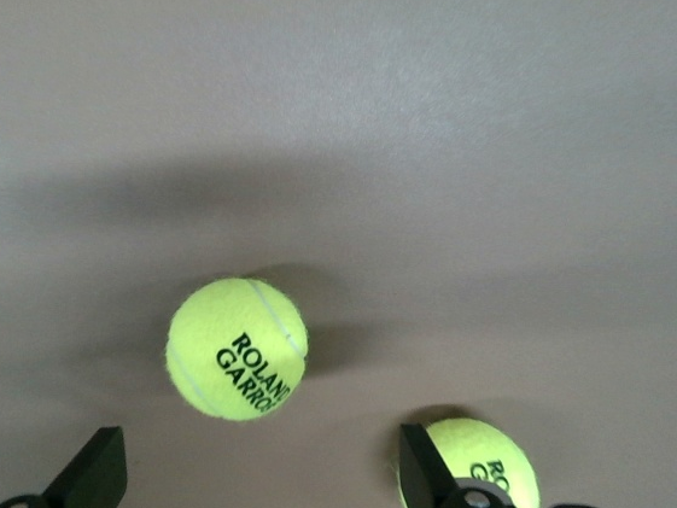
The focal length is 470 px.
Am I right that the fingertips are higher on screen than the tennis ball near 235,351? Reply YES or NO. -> NO.
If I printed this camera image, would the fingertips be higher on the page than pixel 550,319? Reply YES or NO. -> NO.
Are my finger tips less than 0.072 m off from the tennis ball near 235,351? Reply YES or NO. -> YES.
